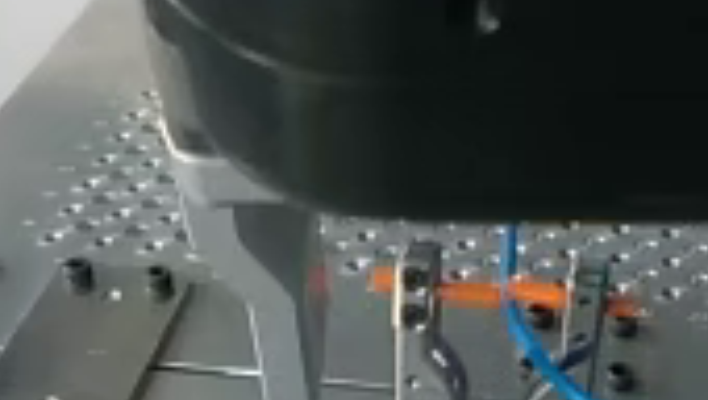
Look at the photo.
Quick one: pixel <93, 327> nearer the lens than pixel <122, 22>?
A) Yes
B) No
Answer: A) Yes
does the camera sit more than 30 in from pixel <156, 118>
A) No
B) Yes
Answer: A) No
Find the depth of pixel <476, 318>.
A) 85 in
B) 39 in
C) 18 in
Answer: C) 18 in
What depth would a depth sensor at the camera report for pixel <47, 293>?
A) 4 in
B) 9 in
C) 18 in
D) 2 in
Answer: C) 18 in
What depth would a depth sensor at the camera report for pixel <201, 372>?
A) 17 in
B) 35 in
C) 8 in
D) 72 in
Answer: A) 17 in
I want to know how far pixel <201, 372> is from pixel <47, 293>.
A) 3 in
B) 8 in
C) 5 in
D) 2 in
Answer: A) 3 in
